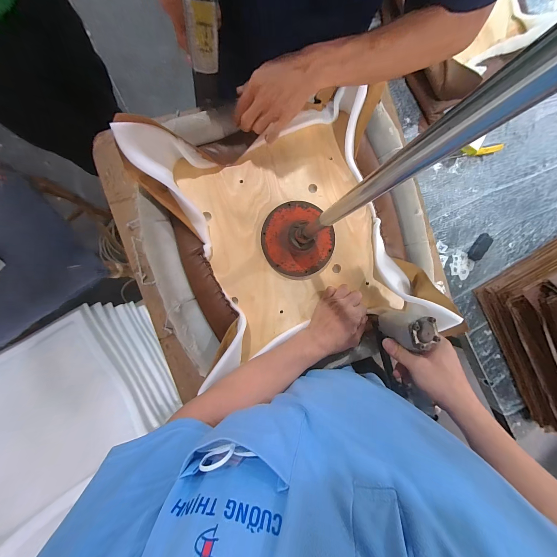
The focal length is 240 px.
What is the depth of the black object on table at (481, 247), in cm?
93.3
